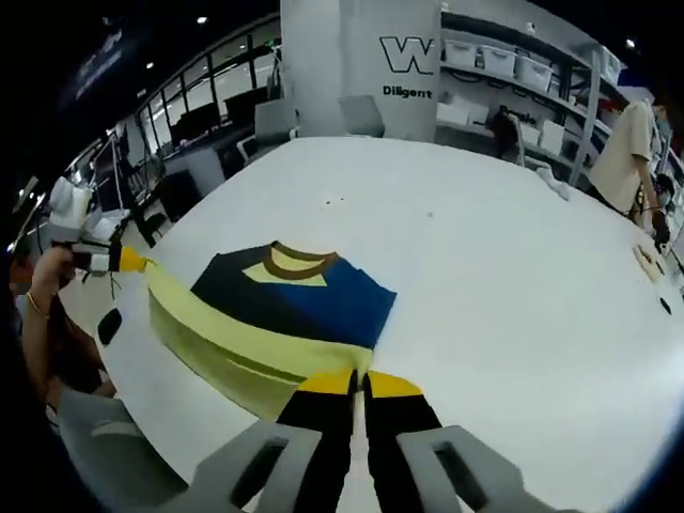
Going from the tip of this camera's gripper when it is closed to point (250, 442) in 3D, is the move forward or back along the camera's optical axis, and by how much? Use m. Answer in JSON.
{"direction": "back", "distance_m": 0.080}

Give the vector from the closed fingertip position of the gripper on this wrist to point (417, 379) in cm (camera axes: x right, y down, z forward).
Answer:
(6.1, 7.4, 10.2)

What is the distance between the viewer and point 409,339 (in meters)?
0.267

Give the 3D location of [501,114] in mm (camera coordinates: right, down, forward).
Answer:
(1338, -1394, 1365)

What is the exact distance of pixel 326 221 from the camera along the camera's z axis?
17.59 inches

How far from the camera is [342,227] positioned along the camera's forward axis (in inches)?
16.96

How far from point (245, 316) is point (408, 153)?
2.422ft

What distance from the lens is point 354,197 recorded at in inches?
20.10

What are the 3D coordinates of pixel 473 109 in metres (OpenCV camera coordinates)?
(1.117, -1.485, 1.504)

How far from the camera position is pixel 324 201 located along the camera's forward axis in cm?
50.4

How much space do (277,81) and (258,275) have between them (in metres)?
2.508

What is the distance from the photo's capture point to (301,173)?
2.087 feet

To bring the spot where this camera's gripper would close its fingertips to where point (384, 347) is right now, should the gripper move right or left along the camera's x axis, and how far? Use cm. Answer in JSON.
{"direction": "right", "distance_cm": 2.5}

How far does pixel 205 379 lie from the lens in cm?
22.5

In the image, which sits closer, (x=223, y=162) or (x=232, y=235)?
(x=232, y=235)

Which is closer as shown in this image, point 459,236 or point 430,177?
point 459,236

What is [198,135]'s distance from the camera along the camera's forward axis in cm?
186.2

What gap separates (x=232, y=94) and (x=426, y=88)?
306.1 centimetres

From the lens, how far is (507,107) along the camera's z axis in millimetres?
1523

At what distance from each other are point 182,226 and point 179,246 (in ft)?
0.377

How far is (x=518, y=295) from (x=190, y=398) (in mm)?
516

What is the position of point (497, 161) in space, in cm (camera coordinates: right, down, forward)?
(58.2, -43.2, 71.0)

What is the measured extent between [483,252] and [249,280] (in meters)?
0.411

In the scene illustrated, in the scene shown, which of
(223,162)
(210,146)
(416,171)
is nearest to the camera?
(416,171)

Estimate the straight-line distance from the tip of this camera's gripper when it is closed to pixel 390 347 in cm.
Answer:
14.4

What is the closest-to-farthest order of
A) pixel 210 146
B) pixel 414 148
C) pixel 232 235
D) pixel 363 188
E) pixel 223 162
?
pixel 232 235 < pixel 363 188 < pixel 414 148 < pixel 210 146 < pixel 223 162

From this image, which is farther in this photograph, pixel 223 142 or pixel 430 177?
pixel 223 142
